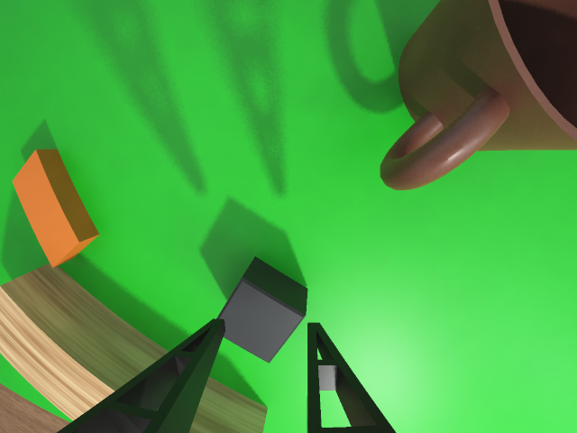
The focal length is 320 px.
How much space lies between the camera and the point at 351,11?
0.13 m

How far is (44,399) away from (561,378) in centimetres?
44.9

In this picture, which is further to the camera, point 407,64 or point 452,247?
point 452,247

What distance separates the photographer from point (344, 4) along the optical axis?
0.425ft

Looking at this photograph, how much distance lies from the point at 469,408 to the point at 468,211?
0.14m

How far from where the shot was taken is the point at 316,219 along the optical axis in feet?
0.49

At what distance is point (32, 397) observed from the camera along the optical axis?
20.5 centimetres

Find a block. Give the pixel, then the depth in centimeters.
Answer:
[263, 310], 12.7 centimeters

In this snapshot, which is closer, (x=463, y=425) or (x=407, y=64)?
(x=407, y=64)

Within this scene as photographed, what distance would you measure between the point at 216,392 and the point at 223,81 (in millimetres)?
171

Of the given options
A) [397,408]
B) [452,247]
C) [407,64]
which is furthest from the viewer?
[397,408]

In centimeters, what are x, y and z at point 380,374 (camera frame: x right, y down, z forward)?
(5.3, 9.2, 16.2)

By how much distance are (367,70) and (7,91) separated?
0.24 m

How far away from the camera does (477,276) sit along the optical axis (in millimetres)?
147

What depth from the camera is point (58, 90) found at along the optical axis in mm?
149

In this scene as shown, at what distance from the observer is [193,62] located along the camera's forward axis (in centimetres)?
14.1

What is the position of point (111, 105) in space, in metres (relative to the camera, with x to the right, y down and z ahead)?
(-0.098, -0.061, 0.148)

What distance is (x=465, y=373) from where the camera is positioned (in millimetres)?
158

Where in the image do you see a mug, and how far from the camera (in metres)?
(492, 65), 0.059 metres
